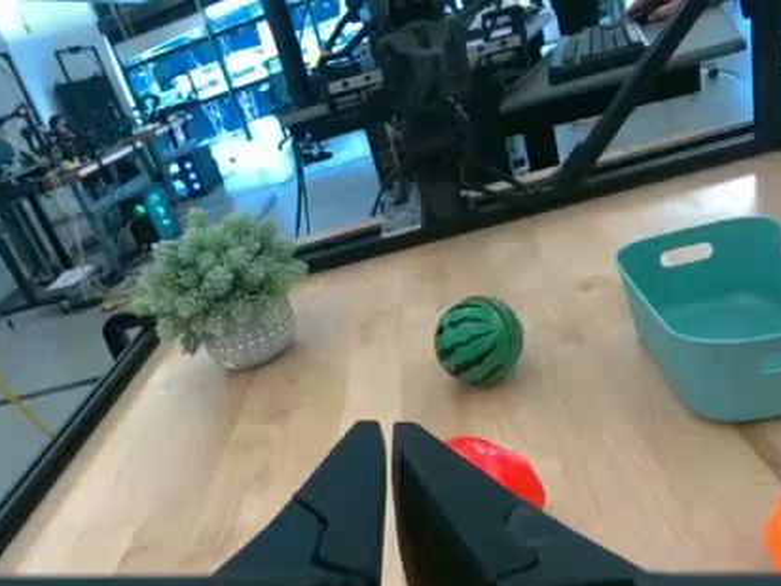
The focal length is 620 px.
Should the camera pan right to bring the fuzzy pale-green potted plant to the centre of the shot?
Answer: no
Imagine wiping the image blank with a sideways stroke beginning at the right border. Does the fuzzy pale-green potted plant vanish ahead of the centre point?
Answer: no
